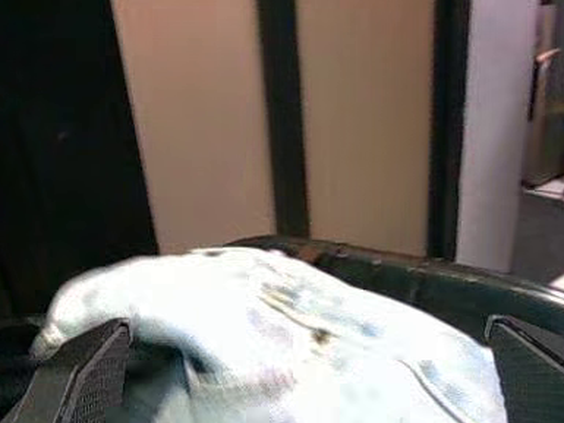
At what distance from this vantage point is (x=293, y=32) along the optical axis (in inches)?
35.94

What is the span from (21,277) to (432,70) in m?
0.829

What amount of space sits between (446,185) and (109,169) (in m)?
0.781

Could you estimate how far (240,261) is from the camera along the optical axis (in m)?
0.280

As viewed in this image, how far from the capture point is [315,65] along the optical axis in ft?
3.105

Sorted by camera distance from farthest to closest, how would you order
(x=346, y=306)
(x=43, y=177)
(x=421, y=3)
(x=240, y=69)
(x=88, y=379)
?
1. (x=421, y=3)
2. (x=240, y=69)
3. (x=43, y=177)
4. (x=346, y=306)
5. (x=88, y=379)

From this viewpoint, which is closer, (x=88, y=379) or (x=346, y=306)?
(x=88, y=379)

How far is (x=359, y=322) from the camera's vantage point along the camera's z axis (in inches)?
9.84

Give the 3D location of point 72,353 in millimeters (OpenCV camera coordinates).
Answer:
(-33, 22, 90)

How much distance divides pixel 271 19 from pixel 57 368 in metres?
0.859

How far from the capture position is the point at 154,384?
0.208m

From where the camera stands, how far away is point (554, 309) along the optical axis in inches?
13.21

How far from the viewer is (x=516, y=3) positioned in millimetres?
1105

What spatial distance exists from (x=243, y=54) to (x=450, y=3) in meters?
0.390

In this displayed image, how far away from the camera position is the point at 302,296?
261 mm

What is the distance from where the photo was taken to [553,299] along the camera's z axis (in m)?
0.341

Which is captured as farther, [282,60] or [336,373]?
[282,60]

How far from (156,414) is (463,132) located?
1.001 metres

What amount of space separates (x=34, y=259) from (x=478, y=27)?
34.68 inches

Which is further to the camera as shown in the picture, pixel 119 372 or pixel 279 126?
pixel 279 126

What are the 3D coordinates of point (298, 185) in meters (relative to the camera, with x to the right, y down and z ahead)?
(0.025, -0.042, 0.974)

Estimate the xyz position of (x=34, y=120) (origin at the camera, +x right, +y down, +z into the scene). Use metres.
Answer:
(-0.182, -0.067, 0.432)

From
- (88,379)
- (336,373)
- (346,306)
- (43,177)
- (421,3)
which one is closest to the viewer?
(88,379)
